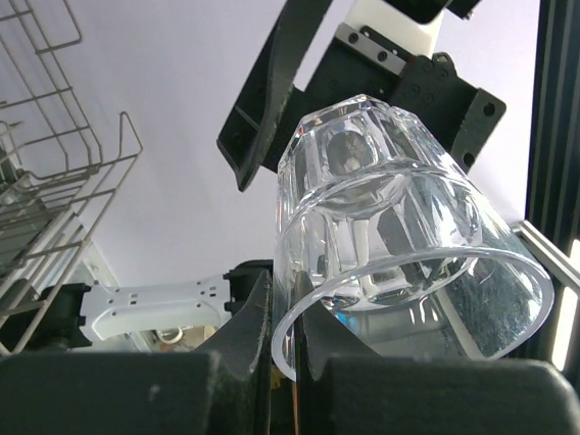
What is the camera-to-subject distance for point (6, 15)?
573mm

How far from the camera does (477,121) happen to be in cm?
22.8

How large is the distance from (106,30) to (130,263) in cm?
45.9

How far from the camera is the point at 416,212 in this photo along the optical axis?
106 mm

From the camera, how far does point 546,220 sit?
3243 mm

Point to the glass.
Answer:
(403,237)

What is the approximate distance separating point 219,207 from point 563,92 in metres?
2.96

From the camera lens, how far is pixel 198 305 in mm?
527

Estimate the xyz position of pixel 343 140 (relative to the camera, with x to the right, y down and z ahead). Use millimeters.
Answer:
(19, -27, 139)

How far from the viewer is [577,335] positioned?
10.002 ft

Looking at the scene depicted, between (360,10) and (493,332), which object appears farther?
(360,10)

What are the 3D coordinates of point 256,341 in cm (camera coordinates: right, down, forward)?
(-0.7, 2.6, 8.3)

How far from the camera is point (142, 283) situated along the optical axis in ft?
2.91

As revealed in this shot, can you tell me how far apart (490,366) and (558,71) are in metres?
3.45

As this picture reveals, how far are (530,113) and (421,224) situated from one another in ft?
2.75

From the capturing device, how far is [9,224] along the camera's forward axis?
24.49 inches

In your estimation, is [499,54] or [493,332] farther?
[499,54]

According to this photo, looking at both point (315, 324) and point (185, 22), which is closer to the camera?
point (315, 324)
